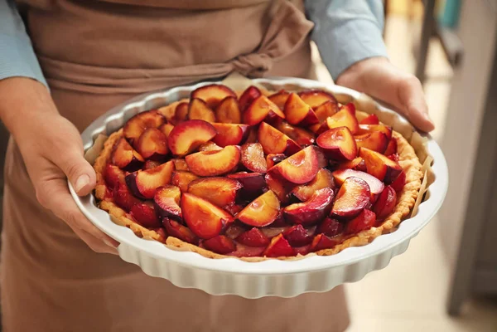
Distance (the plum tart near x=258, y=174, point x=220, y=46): 7 in.
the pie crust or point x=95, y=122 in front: The pie crust.
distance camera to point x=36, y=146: 31 in.
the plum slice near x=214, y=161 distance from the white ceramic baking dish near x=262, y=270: 5 in.
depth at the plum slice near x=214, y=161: 31 in.
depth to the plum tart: 30 in.
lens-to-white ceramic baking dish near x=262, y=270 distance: 27 in.
